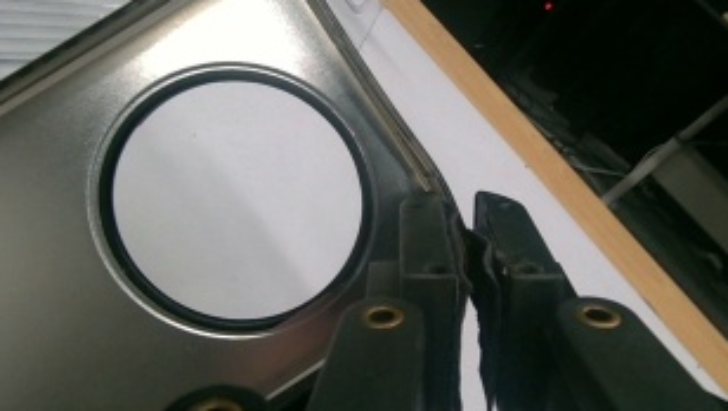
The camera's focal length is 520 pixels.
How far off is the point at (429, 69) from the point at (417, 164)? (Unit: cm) Looks like 37.0 centimeters.
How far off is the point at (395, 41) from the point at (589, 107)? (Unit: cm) Looks like 170.8 centimeters.
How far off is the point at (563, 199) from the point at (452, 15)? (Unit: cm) Looks like 123.5 centimeters.
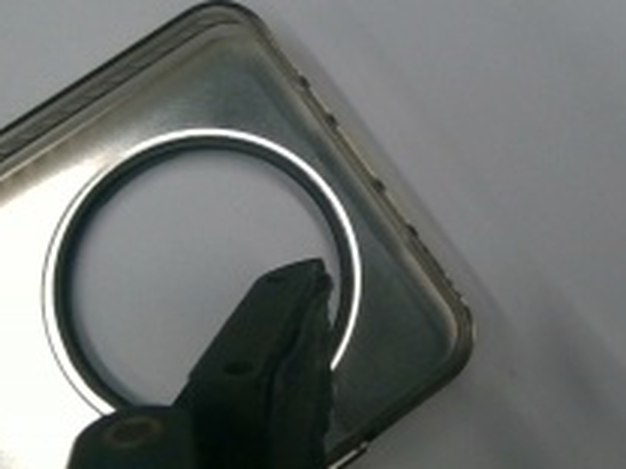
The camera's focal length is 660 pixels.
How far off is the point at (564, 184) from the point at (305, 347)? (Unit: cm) Looks like 7.0 centimeters.
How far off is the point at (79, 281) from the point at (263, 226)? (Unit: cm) Looks like 3.5 centimeters.
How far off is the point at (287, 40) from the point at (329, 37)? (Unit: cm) Looks like 0.8 centimeters.
